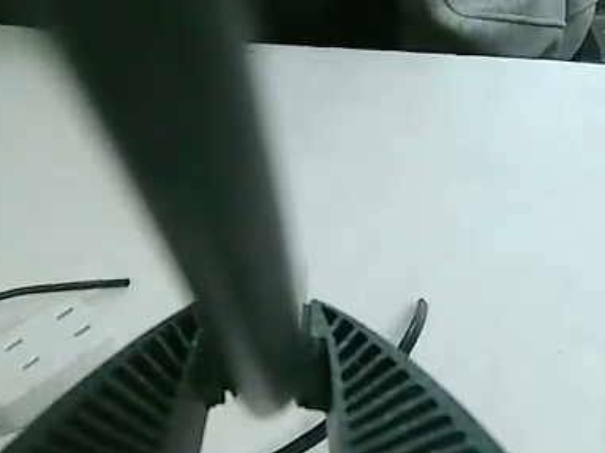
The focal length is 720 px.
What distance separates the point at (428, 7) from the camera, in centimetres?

~55.5cm

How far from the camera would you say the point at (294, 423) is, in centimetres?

~26.5cm

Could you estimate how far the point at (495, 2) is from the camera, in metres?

~0.550m

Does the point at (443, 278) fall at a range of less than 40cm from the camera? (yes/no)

yes

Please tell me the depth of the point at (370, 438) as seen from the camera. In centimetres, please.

~9.5cm

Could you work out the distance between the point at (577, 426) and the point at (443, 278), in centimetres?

~7.9cm

